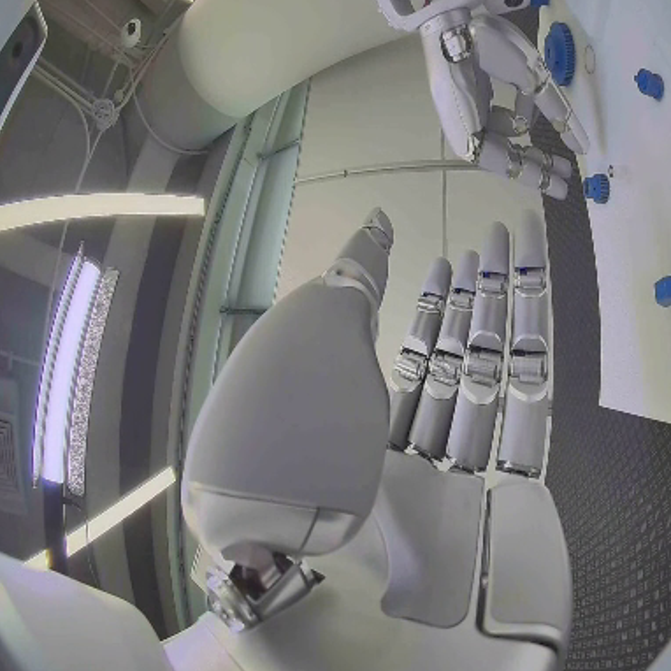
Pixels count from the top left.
The point at (208,180) — depth?

around 1.37m

Estimate depth: the point at (223,104).

around 1.17m

Find the distance between the point at (176,320) and the camera.

around 1.33m

Find the distance between the point at (408,165) and the camera.

around 0.97m

What is the true 3D distance from the point at (281,245) to the point at (181,320)?

around 0.71m

